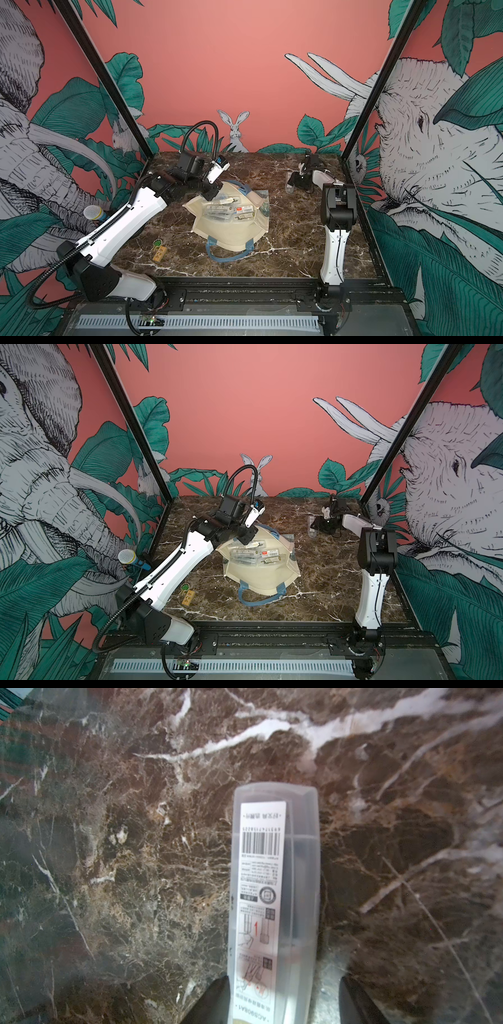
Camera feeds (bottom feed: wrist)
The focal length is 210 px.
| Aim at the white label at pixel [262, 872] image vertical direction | Up |
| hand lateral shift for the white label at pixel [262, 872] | Left 1.0 centimetres |
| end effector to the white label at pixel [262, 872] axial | 2.3 centimetres |
